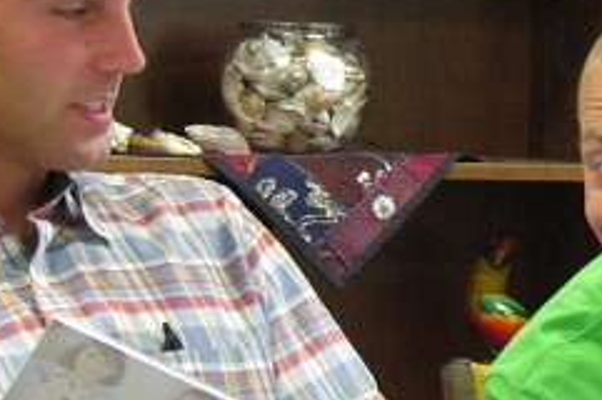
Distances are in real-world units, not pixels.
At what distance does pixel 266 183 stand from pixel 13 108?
1236 mm

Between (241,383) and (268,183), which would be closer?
(241,383)

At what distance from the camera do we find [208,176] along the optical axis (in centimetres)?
309

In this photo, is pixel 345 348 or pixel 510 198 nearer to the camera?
pixel 345 348

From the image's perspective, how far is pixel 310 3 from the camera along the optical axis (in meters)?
3.48

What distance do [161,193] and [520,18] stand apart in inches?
66.5

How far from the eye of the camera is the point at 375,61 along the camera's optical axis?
11.5 ft

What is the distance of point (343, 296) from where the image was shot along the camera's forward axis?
11.6 ft

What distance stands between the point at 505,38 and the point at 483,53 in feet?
0.15

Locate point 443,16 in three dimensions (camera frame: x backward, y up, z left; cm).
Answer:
(-354, 31, -24)

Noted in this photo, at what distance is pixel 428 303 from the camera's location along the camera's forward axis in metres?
3.56

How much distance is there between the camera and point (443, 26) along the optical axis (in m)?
3.54

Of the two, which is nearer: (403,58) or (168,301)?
(168,301)

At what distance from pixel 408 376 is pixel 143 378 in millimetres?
2378

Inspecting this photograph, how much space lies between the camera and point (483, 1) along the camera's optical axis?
3553 millimetres

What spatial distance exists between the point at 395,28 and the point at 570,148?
1.18ft

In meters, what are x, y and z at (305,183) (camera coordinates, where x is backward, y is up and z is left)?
(-3.09, 0.02, -0.01)

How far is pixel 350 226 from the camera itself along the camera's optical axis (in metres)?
3.10

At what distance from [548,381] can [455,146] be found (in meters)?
1.70

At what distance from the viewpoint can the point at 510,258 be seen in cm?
343

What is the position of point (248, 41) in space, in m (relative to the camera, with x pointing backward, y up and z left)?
(-3.20, 0.24, 0.08)
